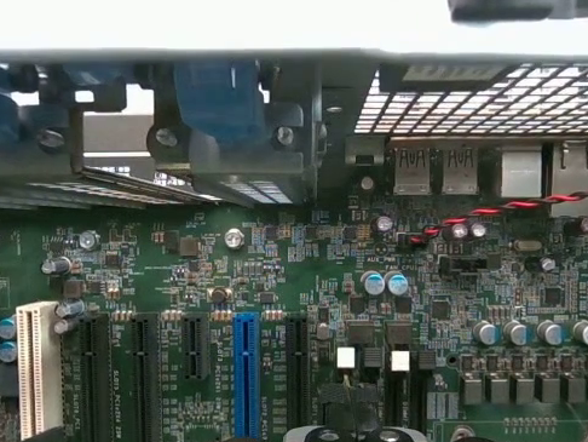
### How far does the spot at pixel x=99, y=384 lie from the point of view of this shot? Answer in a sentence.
Measured from the camera, the spot at pixel x=99, y=384 is 19.4 cm away.

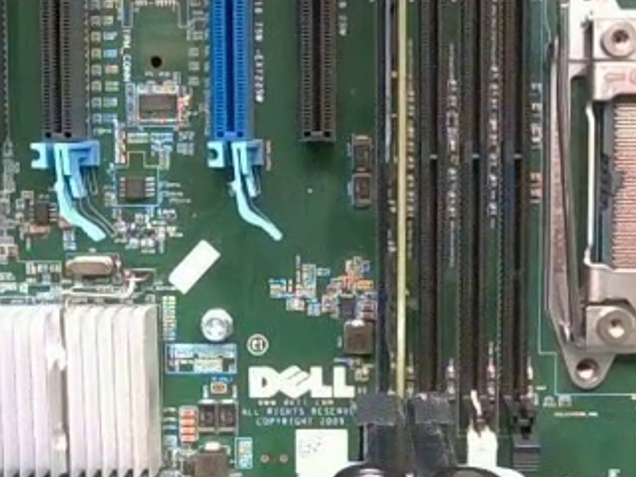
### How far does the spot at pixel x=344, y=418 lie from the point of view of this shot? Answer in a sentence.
Measured from the camera, the spot at pixel x=344, y=418 is 20.5 cm away.

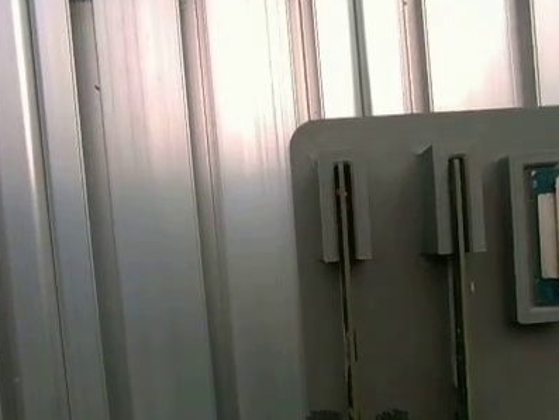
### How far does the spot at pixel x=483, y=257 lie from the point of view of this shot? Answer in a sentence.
Measured from the camera, the spot at pixel x=483, y=257 is 19.1 cm away.

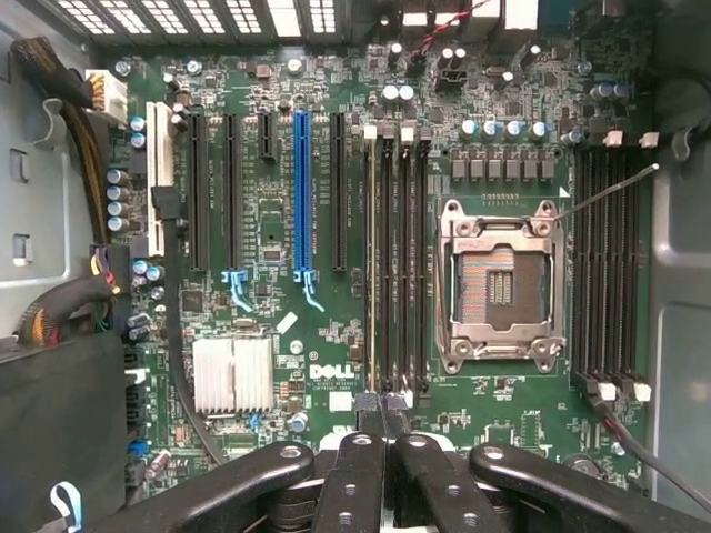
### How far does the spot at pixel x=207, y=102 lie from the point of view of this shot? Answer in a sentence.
Measured from the camera, the spot at pixel x=207, y=102 is 26.0 cm away.

